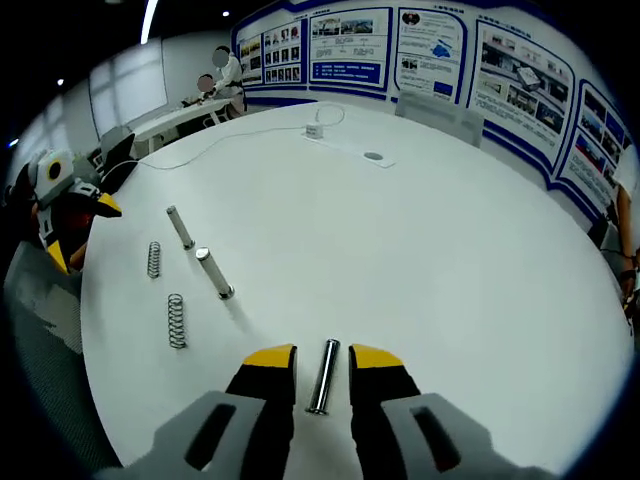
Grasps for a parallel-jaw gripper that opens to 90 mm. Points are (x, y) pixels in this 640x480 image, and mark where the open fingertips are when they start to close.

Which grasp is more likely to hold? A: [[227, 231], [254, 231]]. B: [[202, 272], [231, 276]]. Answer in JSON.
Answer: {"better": "B", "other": "misses"}

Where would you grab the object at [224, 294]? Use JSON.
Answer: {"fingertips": [[195, 292], [237, 262]]}

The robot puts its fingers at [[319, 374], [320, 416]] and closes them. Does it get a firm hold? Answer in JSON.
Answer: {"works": false, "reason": "finger_hits_object"}

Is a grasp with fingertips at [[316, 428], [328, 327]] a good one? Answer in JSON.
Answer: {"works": true}

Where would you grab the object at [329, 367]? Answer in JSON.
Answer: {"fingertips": [[303, 371], [347, 380]]}

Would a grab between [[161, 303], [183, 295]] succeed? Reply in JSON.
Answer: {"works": true}

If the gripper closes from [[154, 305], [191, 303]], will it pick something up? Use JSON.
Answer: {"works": true}

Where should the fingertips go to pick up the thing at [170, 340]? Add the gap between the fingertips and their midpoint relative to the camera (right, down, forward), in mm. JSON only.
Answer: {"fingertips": [[161, 306], [183, 310]], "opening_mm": 30, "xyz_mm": [-149, 60, 162]}

